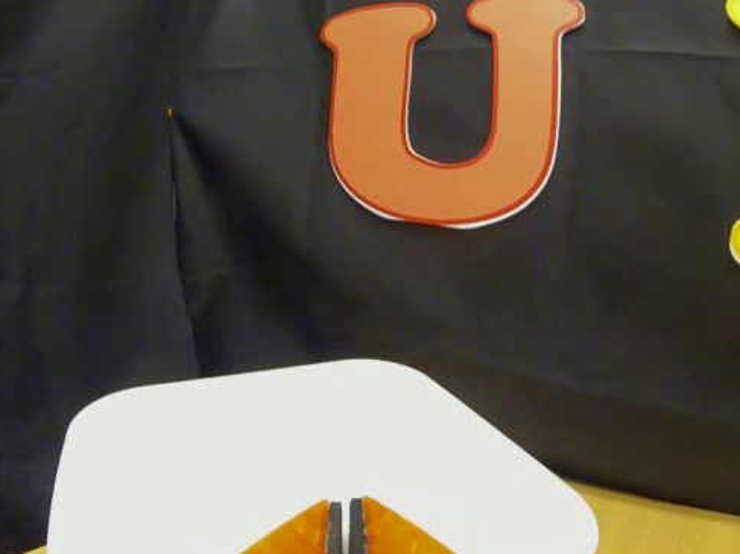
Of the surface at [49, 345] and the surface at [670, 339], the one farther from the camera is the surface at [49, 345].
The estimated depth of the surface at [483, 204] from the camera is 457 mm.
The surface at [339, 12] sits 508 mm from the camera.
